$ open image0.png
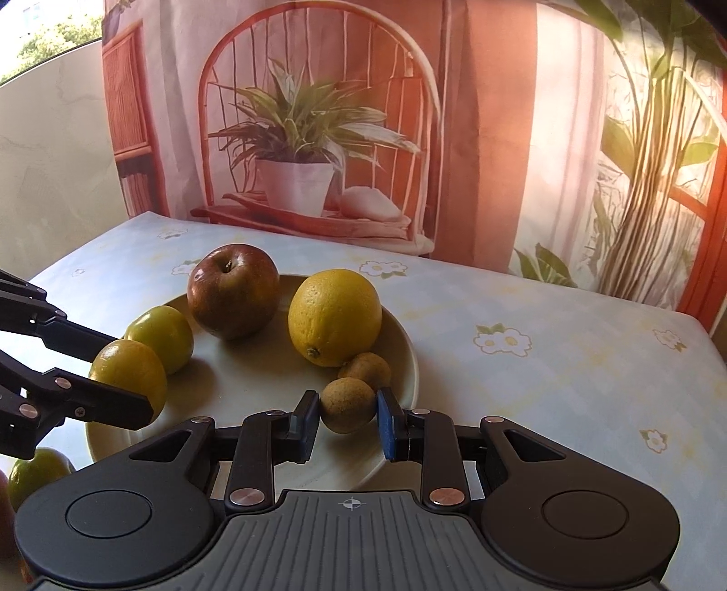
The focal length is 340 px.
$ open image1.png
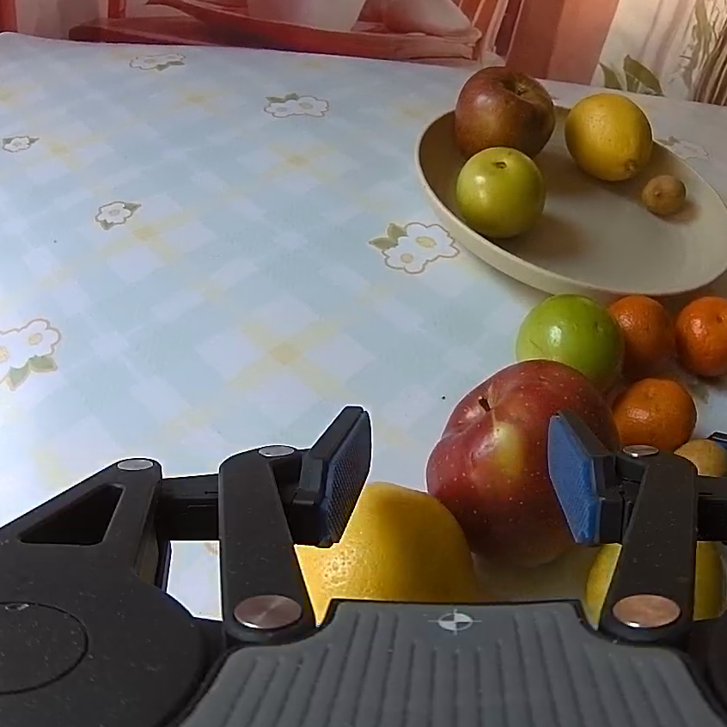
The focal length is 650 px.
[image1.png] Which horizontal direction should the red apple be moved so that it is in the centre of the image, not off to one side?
left
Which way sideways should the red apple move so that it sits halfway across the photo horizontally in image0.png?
right
